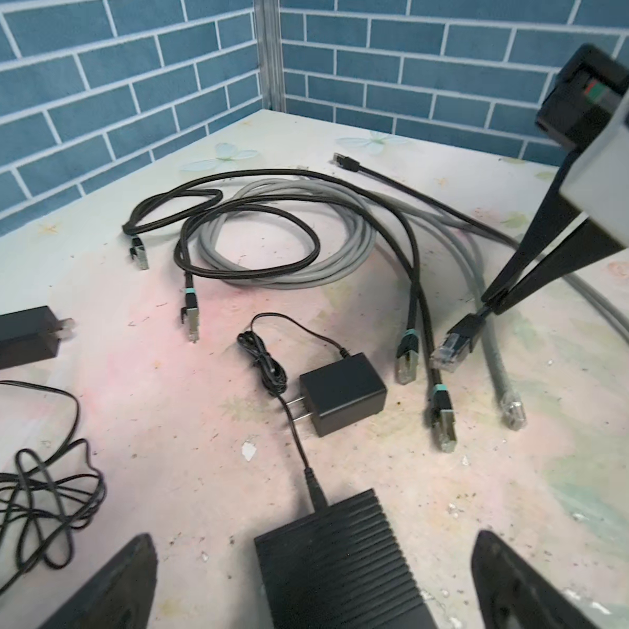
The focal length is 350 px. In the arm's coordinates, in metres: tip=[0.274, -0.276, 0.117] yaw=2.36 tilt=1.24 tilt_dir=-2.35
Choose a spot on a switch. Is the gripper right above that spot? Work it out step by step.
Switch: at (343, 567)
Where the gripper would land: (310, 612)
Gap right in the picture ≈ 0.016 m
Gap up in the picture ≈ 0.015 m
Picture right, in the arm's axes = (cos(yaw), sin(yaw)) = (cos(2.36), sin(2.36)) = (-0.710, 0.704)
Picture up, in the arm's axes = (-sin(yaw), cos(yaw)) = (-0.704, -0.710)
Move = gap right × picture right + gap up × picture up = 0.016 × (-0.710, 0.704) + 0.015 × (-0.704, -0.710) = (-0.022, 0.001) m
New position = tip + move = (0.274, -0.276) + (-0.022, 0.001) = (0.252, -0.275) m
Length of the move = √((-0.022)² + 0.001²) = 0.022 m
Lined up (within 0.02 m)? 0.022 ≥ 0.02, so no
